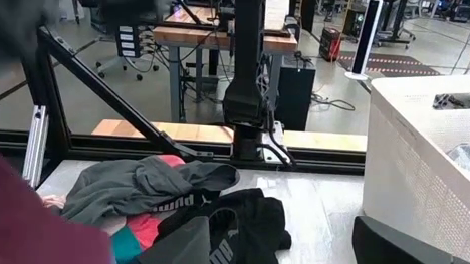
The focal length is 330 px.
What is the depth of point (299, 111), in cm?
240.3
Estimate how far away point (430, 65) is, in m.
4.06
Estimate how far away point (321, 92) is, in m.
3.43
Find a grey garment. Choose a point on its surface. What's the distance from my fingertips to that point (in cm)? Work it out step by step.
Where the fingertips would meet: pixel (282, 233), depth ≈ 10.9 cm
Grey garment: pixel (122, 188), depth ≈ 46.7 cm
Ahead = object depth - fingertip depth = 46.7 - 10.9 = 35.8 cm
Right of the fingertips ≈ -19.6 cm
Down from the fingertips ≈ -0.4 cm
Total distance = √(ahead² + right² + down²) = √(35.8² + (-19.6)² + (-0.4)²) = 40.8 cm
